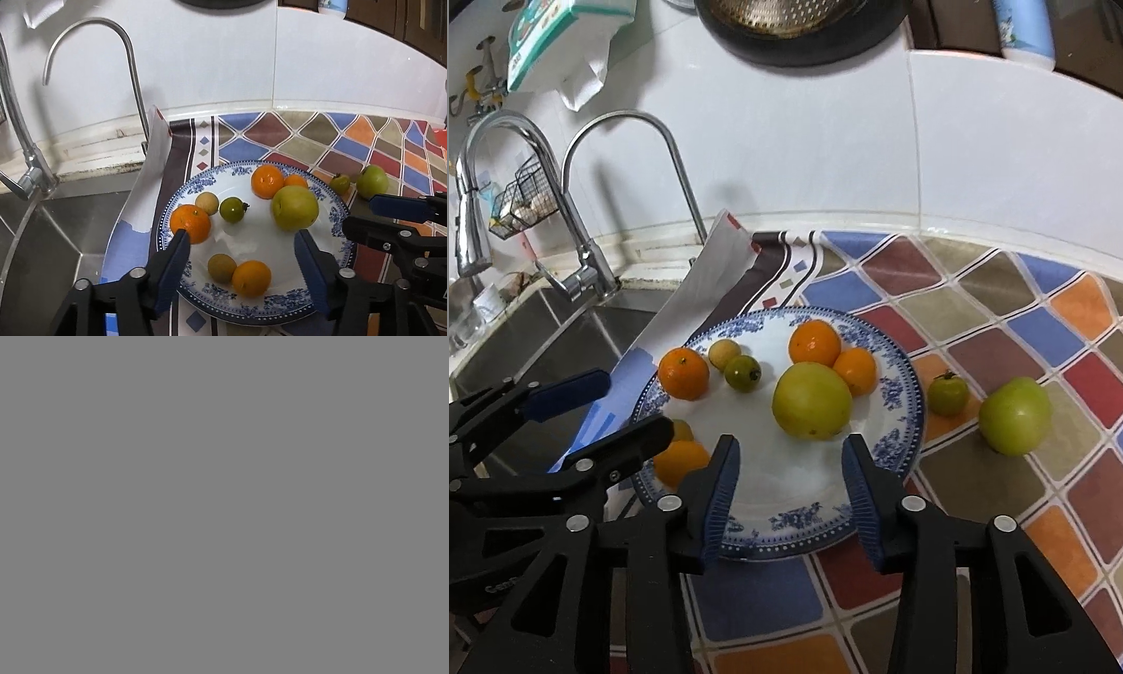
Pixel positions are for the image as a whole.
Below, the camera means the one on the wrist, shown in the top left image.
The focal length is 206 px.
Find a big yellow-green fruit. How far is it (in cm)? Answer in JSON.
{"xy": [295, 208], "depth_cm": 19.6}
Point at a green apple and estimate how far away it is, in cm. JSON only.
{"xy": [372, 181], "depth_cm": 23.7}
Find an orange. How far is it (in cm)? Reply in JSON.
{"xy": [251, 279], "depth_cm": 15.0}
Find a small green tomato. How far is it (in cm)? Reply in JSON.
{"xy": [340, 183], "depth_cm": 25.6}
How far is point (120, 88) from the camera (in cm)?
30.8
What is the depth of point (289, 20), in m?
0.278
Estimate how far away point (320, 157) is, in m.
0.338
